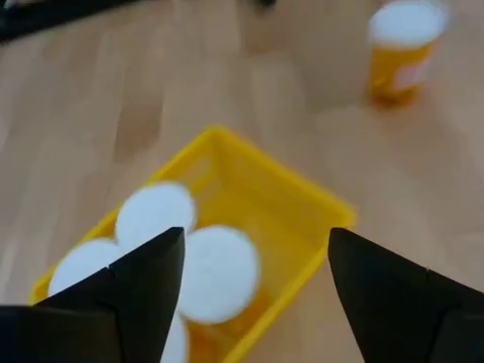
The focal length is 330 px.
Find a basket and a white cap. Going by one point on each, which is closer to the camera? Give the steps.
Basket: at (252, 197), depth ≈ 23.6 cm
White cap: at (221, 271), depth ≈ 14.7 cm
Depths: 14.7 < 23.6
Closer to the camera: white cap
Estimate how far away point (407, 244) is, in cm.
20.0
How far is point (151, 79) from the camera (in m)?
0.367
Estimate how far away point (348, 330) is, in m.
0.183
